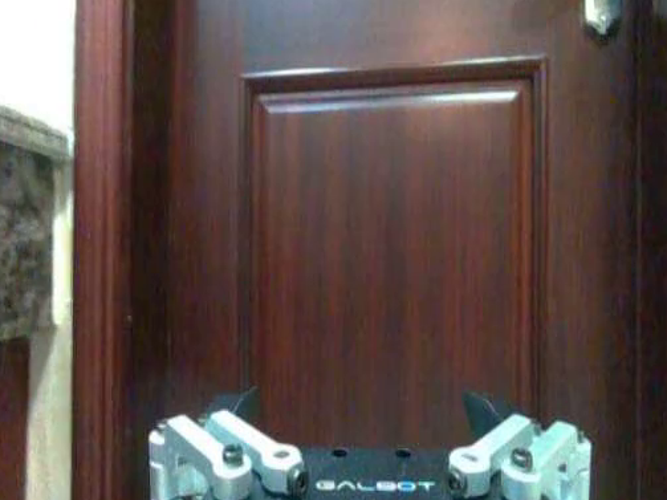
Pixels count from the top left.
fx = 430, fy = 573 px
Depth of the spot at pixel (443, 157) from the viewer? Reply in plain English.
Its depth is about 61.9 cm.
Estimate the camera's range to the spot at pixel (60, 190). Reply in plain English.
58.9 cm.
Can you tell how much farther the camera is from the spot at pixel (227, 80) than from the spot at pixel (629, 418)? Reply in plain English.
Something like 11.8 cm.
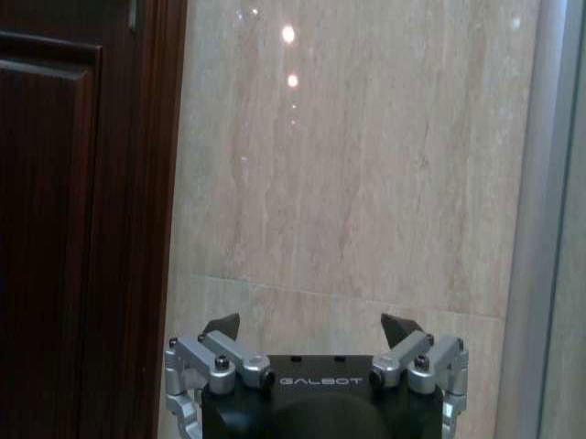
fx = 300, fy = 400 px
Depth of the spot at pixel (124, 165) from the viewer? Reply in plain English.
Its depth is about 53.6 cm.
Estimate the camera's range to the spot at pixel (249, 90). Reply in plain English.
43.5 cm.
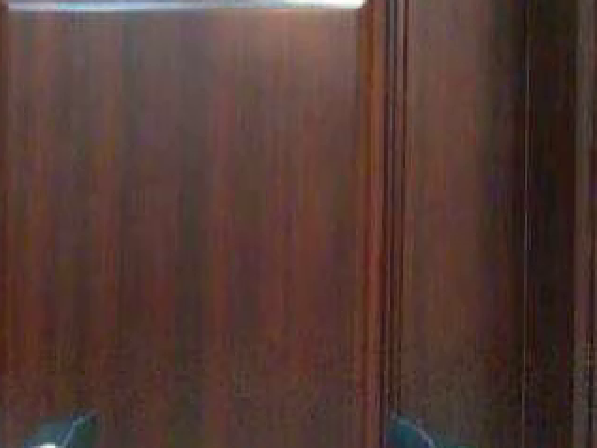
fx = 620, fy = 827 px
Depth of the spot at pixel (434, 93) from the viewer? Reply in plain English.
Its depth is about 62.4 cm.
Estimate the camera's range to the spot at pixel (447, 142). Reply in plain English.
62.4 cm.
